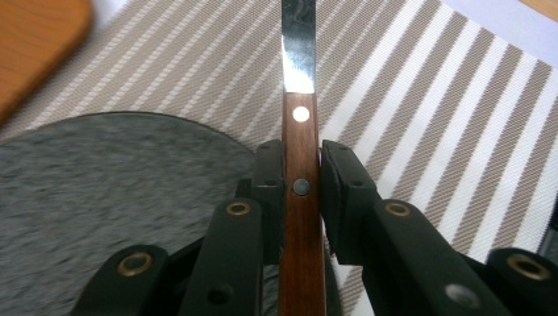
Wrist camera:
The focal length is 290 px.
Which is the more faraway one, the knife at (300, 132) or pixel (352, 86)? pixel (352, 86)
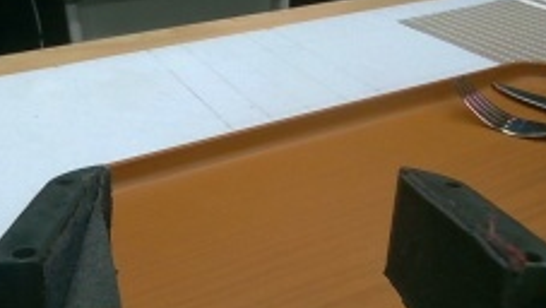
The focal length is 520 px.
Which is the more faraway one, pixel (111, 32) or the fork at (535, 126)? pixel (111, 32)
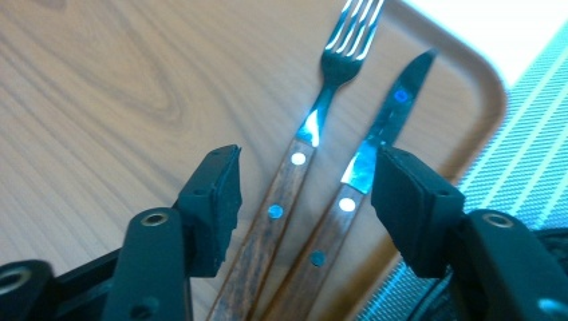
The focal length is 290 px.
Which is the more faraway one, pixel (158, 27) or pixel (312, 157)? pixel (158, 27)
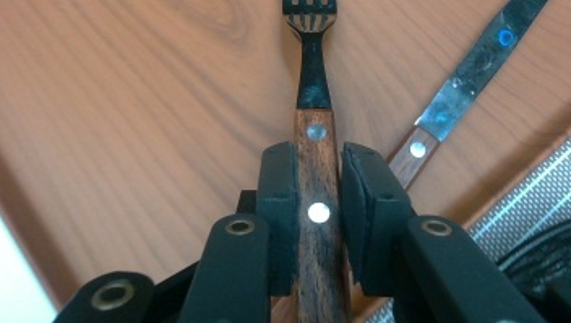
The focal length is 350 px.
Which is the more faraway one, pixel (304, 254) or pixel (451, 163)? pixel (451, 163)
